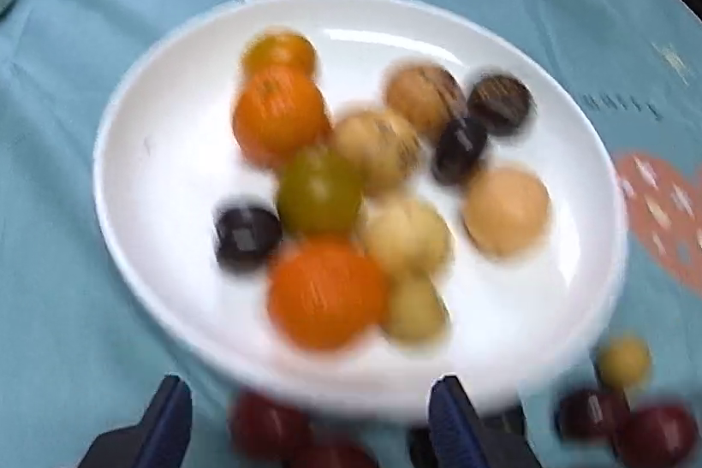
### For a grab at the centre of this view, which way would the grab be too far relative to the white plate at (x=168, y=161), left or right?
Right

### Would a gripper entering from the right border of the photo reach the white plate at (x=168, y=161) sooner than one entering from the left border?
No

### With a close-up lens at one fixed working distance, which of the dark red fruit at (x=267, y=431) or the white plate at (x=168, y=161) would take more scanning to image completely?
The white plate

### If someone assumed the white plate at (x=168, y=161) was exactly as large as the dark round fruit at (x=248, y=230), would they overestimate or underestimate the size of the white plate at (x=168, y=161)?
Underestimate

